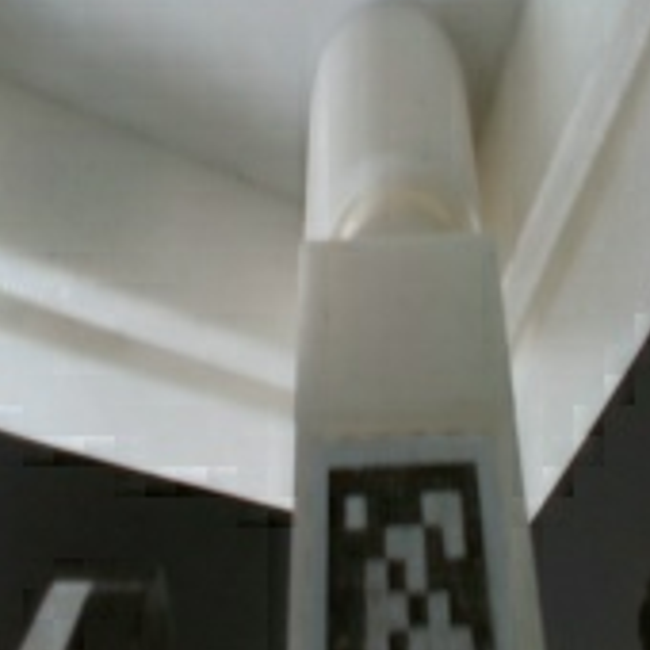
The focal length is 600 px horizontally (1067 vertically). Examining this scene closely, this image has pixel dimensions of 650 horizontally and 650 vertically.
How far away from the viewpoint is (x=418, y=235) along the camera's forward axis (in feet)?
0.326

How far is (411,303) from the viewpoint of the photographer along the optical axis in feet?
0.297

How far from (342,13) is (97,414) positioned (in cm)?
7.1

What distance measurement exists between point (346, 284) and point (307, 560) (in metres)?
0.031

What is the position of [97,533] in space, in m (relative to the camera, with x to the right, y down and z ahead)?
(-0.076, 0.039, 0.211)

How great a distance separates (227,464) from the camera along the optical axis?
14.1 cm

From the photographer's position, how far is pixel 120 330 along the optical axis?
123mm

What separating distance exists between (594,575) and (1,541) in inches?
8.17

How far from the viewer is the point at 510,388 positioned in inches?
3.32

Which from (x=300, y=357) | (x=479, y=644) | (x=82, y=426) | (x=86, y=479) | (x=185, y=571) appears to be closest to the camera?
(x=479, y=644)

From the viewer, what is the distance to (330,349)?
0.089m

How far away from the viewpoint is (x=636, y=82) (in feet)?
0.303

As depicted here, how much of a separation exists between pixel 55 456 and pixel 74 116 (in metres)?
0.080

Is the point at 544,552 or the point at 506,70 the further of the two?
the point at 544,552

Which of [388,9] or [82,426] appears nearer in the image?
[388,9]

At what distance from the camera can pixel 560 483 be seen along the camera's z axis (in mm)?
191

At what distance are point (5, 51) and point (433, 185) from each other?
0.089 m

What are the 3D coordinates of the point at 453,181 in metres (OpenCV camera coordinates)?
(0.022, -0.014, 0.104)

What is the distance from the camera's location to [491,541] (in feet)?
0.221

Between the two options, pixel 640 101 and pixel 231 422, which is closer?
pixel 640 101

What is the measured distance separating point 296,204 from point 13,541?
136 millimetres

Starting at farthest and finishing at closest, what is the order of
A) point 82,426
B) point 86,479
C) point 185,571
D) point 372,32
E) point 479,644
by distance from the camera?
1. point 185,571
2. point 86,479
3. point 82,426
4. point 372,32
5. point 479,644

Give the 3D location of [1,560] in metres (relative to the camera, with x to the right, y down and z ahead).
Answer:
(-0.112, 0.046, 0.221)
